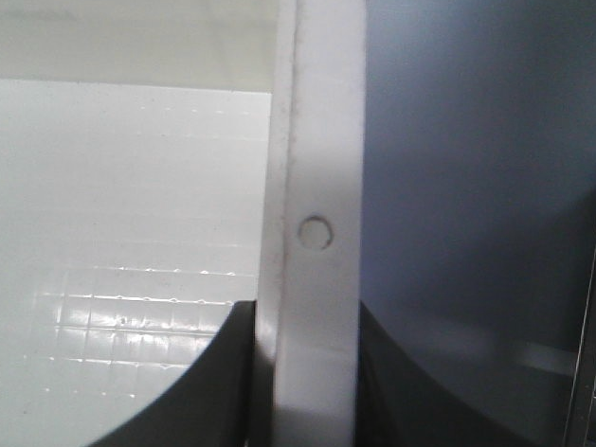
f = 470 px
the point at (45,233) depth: 12.9 in
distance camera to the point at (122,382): 11.4 in
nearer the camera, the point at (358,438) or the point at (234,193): the point at (358,438)
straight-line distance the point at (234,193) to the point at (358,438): 10.6 in
